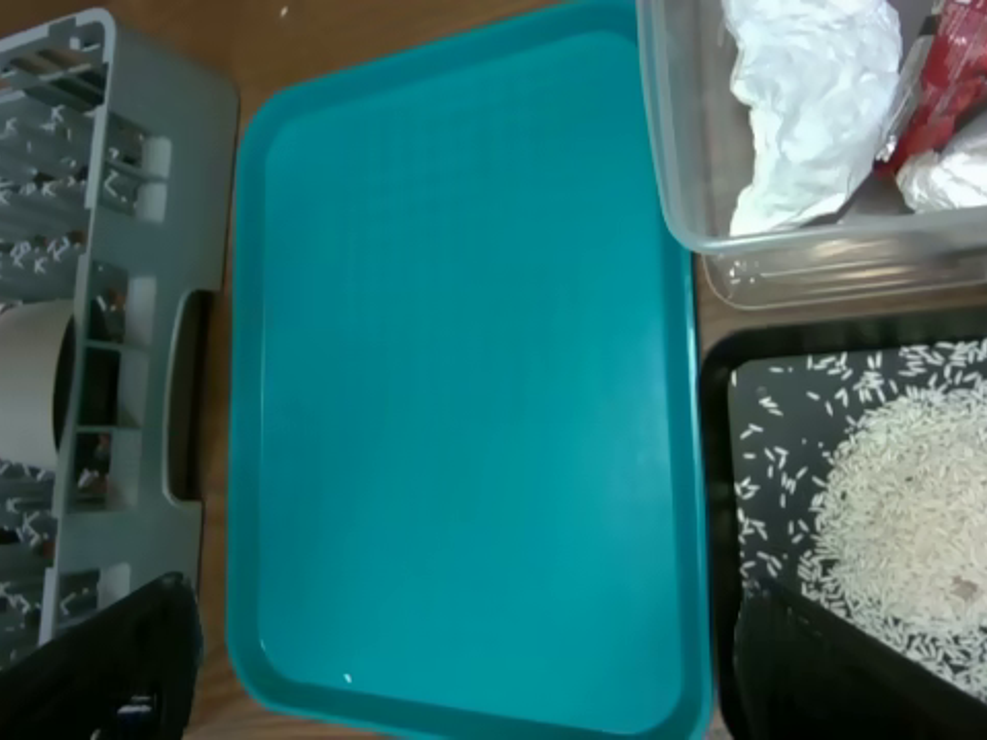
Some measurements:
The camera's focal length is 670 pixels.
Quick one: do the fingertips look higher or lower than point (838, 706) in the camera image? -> The fingertips are higher in the camera image.
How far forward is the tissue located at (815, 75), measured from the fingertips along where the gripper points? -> 0.256 m more.
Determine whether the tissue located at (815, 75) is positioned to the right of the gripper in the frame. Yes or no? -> yes
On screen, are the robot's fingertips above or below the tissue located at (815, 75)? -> In the image, the robot's fingertips are below the tissue located at (815, 75).
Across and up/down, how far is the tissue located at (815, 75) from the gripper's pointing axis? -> You'd move 0.156 m right and 0.067 m up.
